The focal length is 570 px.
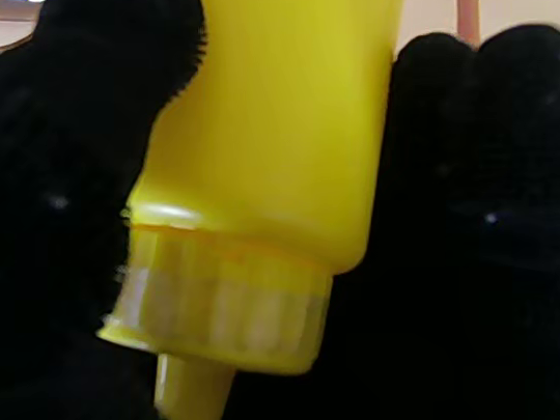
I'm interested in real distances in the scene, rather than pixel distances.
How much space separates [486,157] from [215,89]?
0.154 feet

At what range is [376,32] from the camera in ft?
0.371

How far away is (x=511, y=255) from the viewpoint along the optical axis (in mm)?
97

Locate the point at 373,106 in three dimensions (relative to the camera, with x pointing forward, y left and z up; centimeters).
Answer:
(11.1, -1.8, 2.0)

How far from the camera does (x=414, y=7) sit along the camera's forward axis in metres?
0.337

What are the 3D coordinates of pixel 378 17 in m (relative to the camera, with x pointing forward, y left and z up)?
(0.113, -0.019, 0.039)

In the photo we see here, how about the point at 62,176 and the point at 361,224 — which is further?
the point at 361,224

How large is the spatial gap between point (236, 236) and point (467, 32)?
0.881 feet

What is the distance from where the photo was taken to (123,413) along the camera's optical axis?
64 mm

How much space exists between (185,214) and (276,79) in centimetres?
2.9

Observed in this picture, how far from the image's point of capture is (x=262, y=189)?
97 millimetres

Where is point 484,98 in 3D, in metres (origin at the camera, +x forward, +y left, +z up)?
(0.092, -0.032, 0.018)

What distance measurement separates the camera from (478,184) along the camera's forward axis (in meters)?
0.096

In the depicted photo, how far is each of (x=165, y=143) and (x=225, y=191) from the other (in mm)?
14

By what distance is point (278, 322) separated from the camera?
9.9cm

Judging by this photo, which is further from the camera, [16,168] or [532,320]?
[532,320]

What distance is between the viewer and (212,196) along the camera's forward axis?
0.313ft

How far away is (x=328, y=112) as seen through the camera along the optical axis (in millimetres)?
104

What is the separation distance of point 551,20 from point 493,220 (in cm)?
25.5

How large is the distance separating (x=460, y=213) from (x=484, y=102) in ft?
0.062

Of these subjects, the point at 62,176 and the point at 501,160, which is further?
the point at 501,160
